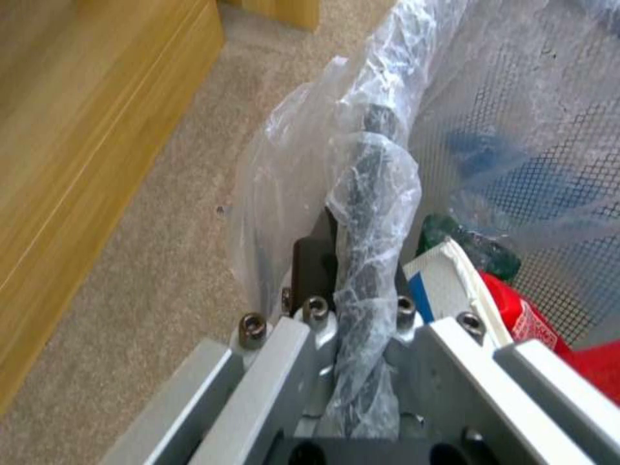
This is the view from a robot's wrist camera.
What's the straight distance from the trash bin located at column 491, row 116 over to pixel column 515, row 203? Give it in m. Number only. 0.047
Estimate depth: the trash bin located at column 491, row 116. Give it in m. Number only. 0.181
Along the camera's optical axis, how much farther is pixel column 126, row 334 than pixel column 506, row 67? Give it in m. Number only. 0.228
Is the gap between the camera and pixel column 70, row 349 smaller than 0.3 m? no
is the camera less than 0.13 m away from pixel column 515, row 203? no
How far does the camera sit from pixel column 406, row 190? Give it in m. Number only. 0.104
